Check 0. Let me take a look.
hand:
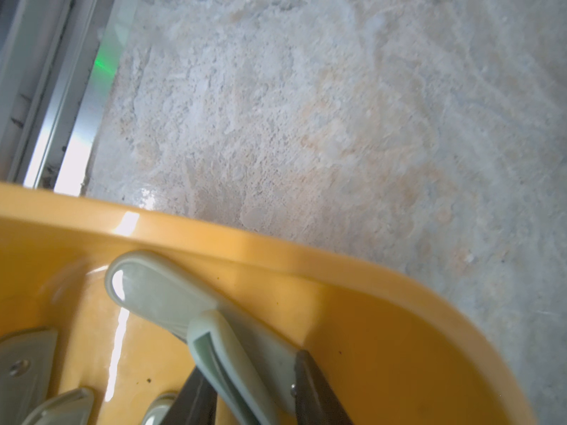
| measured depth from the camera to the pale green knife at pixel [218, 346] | 7.2 cm |
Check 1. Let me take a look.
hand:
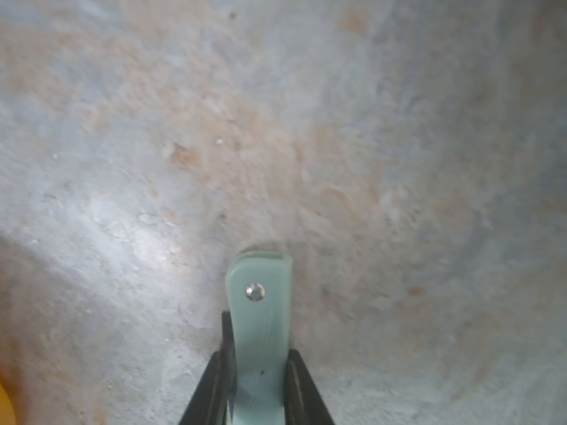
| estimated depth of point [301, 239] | 8.7 cm |
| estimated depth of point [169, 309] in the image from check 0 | 8.1 cm |
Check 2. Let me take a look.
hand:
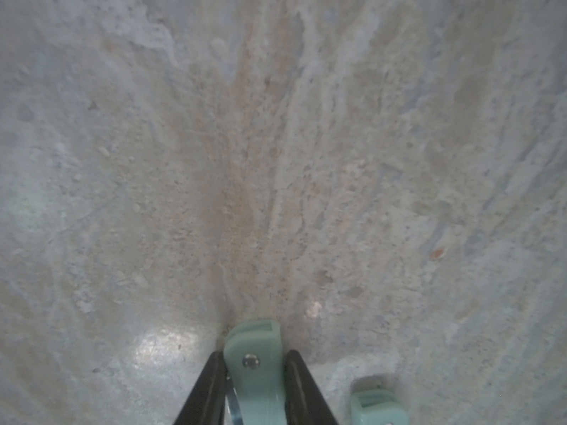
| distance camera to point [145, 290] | 8.4 cm |
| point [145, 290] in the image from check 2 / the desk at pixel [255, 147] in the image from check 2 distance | 6.4 cm |
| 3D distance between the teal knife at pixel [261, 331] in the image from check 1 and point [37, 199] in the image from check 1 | 9.0 cm |
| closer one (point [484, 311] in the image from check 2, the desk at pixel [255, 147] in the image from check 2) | the desk at pixel [255, 147] in the image from check 2 |
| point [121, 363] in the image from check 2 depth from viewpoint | 8.7 cm |
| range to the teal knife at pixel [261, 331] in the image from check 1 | 8.2 cm |
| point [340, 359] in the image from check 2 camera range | 10.1 cm |
